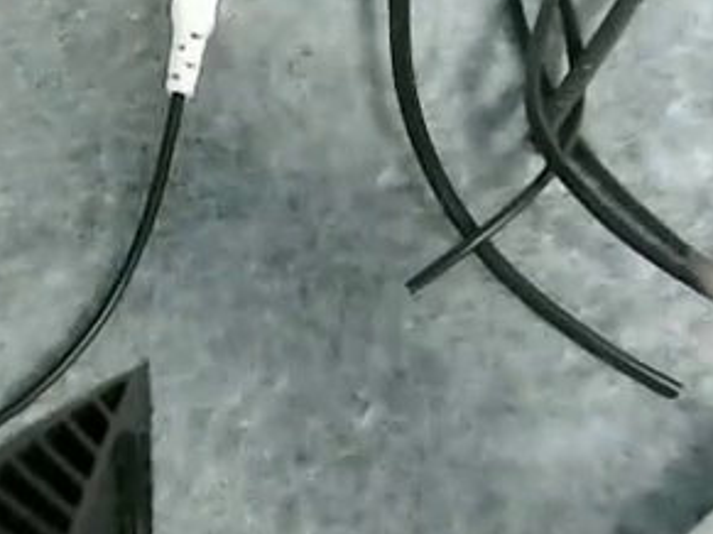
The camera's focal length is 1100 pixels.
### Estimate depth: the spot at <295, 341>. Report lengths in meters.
approx. 0.261 m

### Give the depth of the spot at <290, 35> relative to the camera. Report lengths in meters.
approx. 0.275 m

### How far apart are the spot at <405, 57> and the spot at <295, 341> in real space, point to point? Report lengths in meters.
approx. 0.072 m

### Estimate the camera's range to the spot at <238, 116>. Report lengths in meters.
approx. 0.271 m

